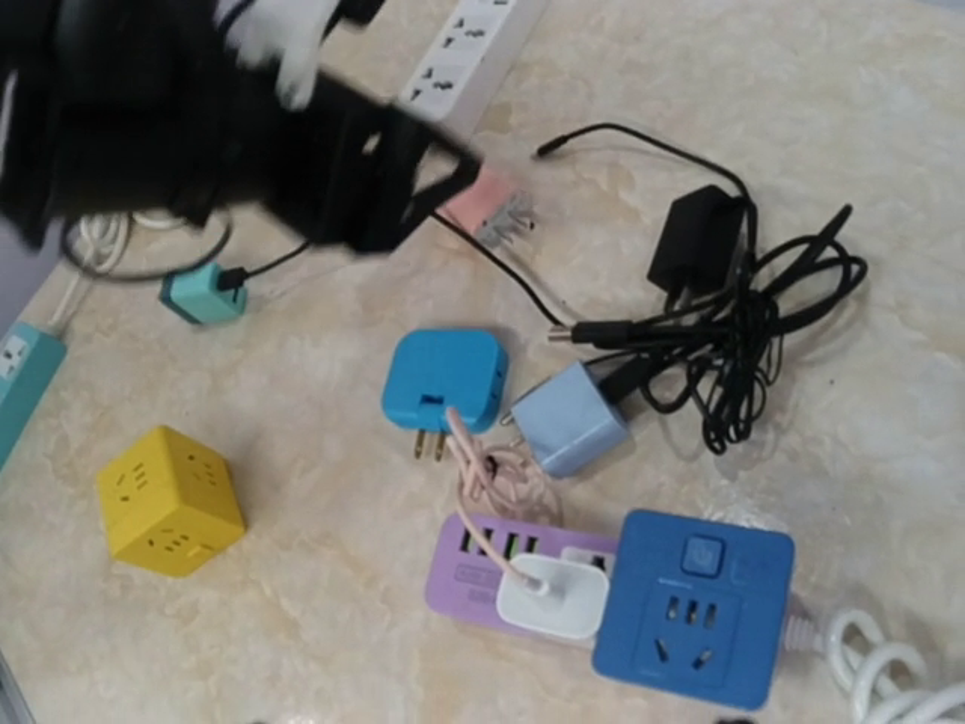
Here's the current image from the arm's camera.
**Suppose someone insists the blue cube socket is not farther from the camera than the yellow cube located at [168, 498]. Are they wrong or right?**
right

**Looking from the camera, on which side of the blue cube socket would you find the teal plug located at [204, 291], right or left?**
left

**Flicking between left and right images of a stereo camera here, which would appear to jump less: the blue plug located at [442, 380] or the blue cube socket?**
the blue plug

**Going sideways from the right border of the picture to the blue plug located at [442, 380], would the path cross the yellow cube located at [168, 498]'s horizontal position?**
no

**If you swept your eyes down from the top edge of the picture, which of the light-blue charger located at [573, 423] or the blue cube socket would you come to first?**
the light-blue charger

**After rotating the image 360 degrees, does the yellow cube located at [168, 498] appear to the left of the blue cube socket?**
yes

